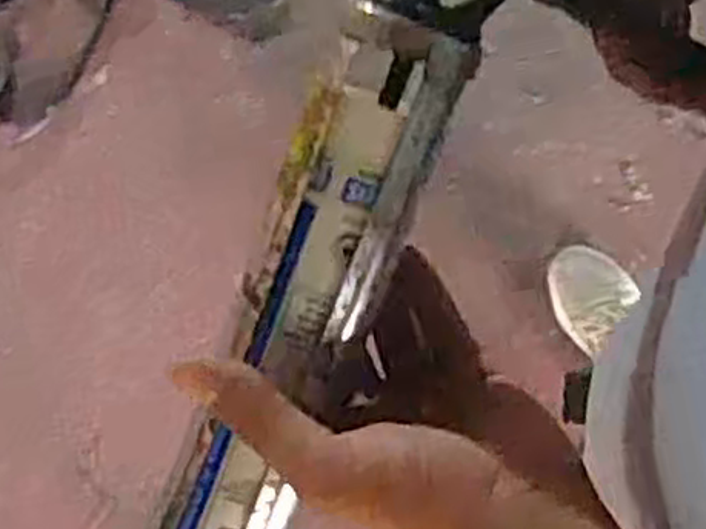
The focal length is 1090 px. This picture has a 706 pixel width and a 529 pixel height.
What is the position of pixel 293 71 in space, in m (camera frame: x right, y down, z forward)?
(-0.086, -0.278, 1.572)

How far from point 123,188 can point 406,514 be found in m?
1.215

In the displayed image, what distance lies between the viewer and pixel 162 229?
150.1cm

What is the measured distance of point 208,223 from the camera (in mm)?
1504

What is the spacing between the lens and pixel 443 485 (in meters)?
0.372

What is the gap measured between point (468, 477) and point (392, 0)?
0.538 ft

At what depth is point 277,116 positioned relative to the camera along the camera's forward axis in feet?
5.090

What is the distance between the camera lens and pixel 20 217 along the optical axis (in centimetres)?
154.1

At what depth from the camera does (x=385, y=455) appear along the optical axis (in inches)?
14.66

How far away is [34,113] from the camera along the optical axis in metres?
1.584

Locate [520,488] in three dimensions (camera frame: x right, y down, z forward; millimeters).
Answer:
(57, 76, 371)

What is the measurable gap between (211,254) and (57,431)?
0.318 metres

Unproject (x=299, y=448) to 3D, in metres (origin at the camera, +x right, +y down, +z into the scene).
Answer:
(-0.018, 0.063, 0.377)

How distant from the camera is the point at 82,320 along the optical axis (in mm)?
1503

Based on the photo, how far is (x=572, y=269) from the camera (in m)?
1.436
